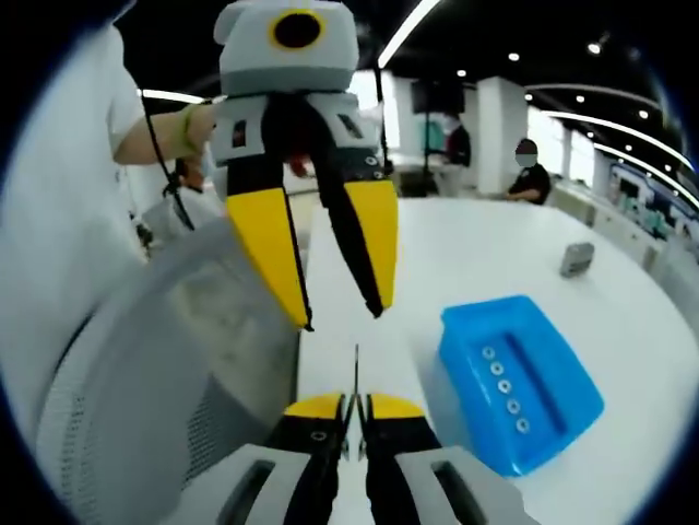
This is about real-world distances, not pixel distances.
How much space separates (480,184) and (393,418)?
445.0cm

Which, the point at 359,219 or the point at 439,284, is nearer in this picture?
the point at 359,219

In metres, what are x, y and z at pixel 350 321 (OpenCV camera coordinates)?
(-0.004, 0.052, 0.282)

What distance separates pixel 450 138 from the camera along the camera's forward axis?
1880 millimetres

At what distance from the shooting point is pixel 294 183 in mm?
3998

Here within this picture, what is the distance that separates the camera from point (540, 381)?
16.7cm

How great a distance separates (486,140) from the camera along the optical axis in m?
2.89

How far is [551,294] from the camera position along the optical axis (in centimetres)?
28.8

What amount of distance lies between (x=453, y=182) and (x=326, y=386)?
2.45 m

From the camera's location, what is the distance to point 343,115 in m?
0.10

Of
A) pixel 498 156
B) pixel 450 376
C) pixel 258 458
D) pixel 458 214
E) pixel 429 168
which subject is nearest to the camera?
pixel 258 458

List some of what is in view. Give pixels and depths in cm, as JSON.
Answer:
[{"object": "blue tray", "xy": [519, 383], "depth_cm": 17.6}]

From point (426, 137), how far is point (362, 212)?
1.89 m

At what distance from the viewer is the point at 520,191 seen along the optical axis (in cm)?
155.9

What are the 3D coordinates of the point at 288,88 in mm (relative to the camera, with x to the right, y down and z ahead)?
(-37, -109, 95)

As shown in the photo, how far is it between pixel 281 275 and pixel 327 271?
11.96 inches

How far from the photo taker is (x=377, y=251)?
0.09 m

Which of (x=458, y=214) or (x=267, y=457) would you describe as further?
(x=458, y=214)
